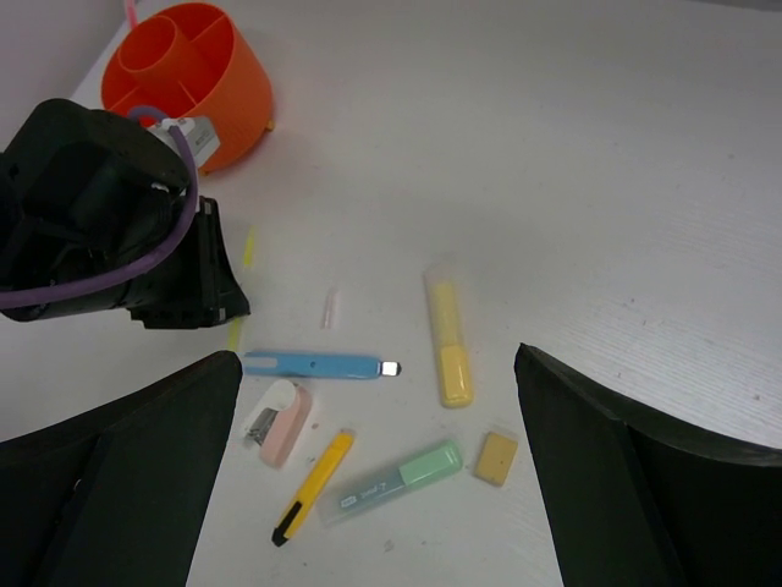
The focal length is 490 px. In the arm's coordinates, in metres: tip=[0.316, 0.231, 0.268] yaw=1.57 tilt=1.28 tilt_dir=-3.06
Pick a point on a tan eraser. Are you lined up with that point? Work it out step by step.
Tan eraser: at (496, 456)
Going straight down, the gripper lands at: (472, 441)
Error right in the picture ~ 0.017 m
Error up in the picture ~ -0.012 m
Picture right, in the arm's axes = (cos(yaw), sin(yaw)) = (cos(1.57), sin(1.57)) = (0.001, 1.000)
Picture up, in the arm's axes = (-sin(yaw), cos(yaw)) = (-1.000, 0.001)
Move = error right * picture right + error up * picture up = 0.017 * (0.001, 1.000) + (-0.012) * (-1.000, 0.001) = (0.012, 0.017) m
Target = tip + move = (0.316, 0.231) + (0.012, 0.017) = (0.328, 0.248) m
Distance to move = sqrt(0.012**2 + 0.017**2) = 0.021 m
Lined up (within 0.02 m)? 0.021 >= 0.02, so no
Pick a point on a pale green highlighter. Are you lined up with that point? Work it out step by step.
Pale green highlighter: at (394, 481)
Going straight down, the gripper lands at: (472, 441)
Error right in the picture ~ -0.061 m
Error up in the picture ~ -0.028 m
Picture right, in the arm's axes = (cos(yaw), sin(yaw)) = (cos(1.57), sin(1.57)) = (0.001, 1.000)
Picture up, in the arm's axes = (-sin(yaw), cos(yaw)) = (-1.000, 0.001)
Move = error right * picture right + error up * picture up = -0.061 * (0.001, 1.000) + (-0.028) * (-1.000, 0.001) = (0.028, -0.061) m
Target = tip + move = (0.316, 0.231) + (0.028, -0.061) = (0.344, 0.170) m
Distance to move = sqrt(0.028**2 + (-0.061)**2) = 0.067 m
Lined up (within 0.02 m)? 0.067 >= 0.02, so no
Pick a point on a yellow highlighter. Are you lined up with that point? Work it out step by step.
Yellow highlighter: at (449, 341)
Going straight down, the gripper lands at: (472, 441)
Error right in the picture ~ -0.012 m
Error up in the picture ~ 0.077 m
Picture right, in the arm's axes = (cos(yaw), sin(yaw)) = (cos(1.57), sin(1.57)) = (0.001, 1.000)
Picture up, in the arm's axes = (-sin(yaw), cos(yaw)) = (-1.000, 0.001)
Move = error right * picture right + error up * picture up = -0.012 * (0.001, 1.000) + 0.077 * (-1.000, 0.001) = (-0.077, -0.012) m
Target = tip + move = (0.316, 0.231) + (-0.077, -0.012) = (0.239, 0.219) m
Distance to move = sqrt((-0.077)**2 + (-0.012)**2) = 0.078 m
Lined up (within 0.02 m)? 0.078 >= 0.02, so no
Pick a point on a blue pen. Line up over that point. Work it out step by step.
Blue pen: at (320, 365)
Going straight down, the gripper lands at: (472, 441)
Error right in the picture ~ -0.122 m
Error up in the picture ~ 0.066 m
Picture right, in the arm's axes = (cos(yaw), sin(yaw)) = (cos(1.57), sin(1.57)) = (0.001, 1.000)
Picture up, in the arm's axes = (-sin(yaw), cos(yaw)) = (-1.000, 0.001)
Move = error right * picture right + error up * picture up = -0.122 * (0.001, 1.000) + 0.066 * (-1.000, 0.001) = (-0.066, -0.122) m
Target = tip + move = (0.316, 0.231) + (-0.066, -0.122) = (0.250, 0.109) m
Distance to move = sqrt((-0.066)**2 + (-0.122)**2) = 0.139 m
Lined up already (within 0.02 m)? 0.139 >= 0.02, so no
